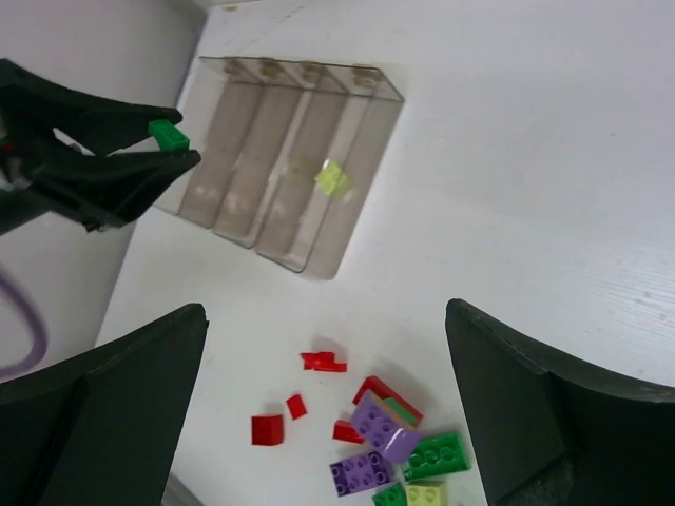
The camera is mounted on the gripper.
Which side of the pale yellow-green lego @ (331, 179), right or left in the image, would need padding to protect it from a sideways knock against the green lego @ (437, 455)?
Right
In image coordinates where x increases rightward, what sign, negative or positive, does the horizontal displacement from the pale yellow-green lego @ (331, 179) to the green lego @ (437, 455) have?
Positive
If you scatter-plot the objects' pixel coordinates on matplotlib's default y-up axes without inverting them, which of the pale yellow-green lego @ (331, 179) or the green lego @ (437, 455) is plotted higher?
The green lego
